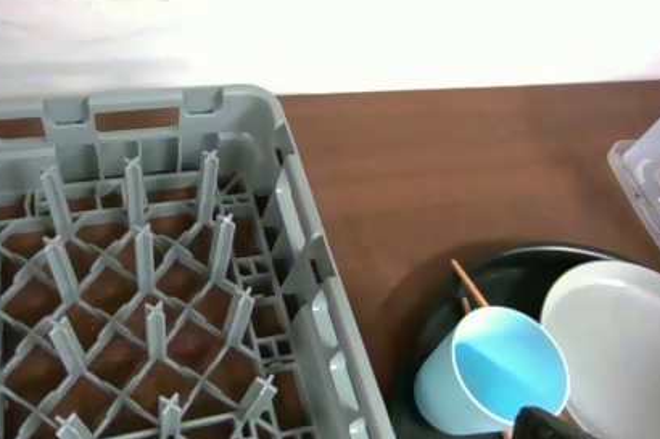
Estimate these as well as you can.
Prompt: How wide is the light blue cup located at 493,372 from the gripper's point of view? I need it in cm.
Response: roughly 9.7 centimetres

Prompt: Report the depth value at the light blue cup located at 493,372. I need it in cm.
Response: Somewhere near 35.0 centimetres.

